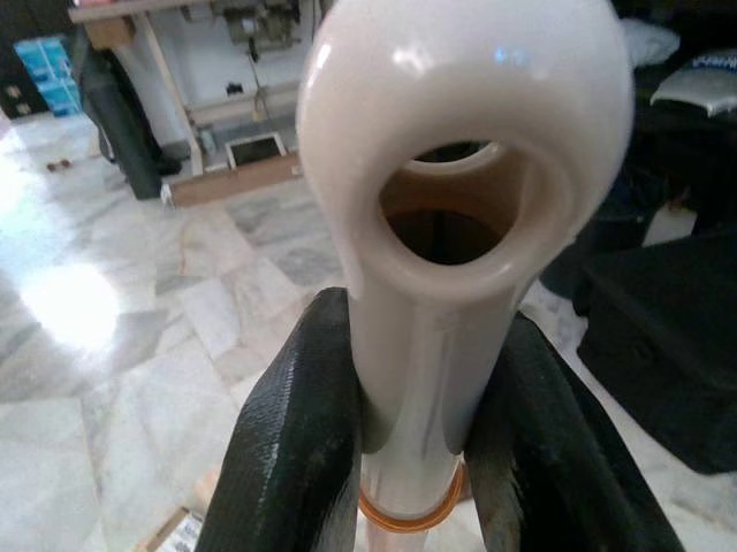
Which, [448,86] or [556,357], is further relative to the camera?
[556,357]

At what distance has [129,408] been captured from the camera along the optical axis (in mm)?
1050

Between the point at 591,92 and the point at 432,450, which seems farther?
the point at 432,450

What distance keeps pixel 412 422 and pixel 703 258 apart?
1.021 m

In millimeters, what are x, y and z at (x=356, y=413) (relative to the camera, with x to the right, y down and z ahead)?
(-2, 20, 66)

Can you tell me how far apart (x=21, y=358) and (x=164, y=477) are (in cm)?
63.6

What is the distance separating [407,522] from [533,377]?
2.01 inches

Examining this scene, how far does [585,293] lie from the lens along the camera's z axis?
106.0cm

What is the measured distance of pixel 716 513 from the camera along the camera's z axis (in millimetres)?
769

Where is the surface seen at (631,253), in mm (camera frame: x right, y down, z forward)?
(499, -36, 908)

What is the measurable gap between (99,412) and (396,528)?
1.165 metres

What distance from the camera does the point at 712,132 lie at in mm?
924

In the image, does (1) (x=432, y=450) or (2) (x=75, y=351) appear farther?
(2) (x=75, y=351)

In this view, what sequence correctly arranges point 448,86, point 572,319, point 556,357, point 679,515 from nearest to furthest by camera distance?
point 448,86 < point 556,357 < point 679,515 < point 572,319

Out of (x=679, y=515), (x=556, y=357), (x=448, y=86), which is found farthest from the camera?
(x=679, y=515)

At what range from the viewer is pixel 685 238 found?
936 millimetres

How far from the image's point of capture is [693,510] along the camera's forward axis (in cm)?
77.7

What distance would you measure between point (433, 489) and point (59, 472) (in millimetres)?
1130

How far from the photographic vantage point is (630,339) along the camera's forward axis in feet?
2.758

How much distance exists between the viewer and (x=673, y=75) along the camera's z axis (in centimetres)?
97.3

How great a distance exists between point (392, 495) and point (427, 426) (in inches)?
1.21

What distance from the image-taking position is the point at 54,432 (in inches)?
40.34

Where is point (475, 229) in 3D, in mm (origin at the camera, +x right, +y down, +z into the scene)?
(14, -6, 64)
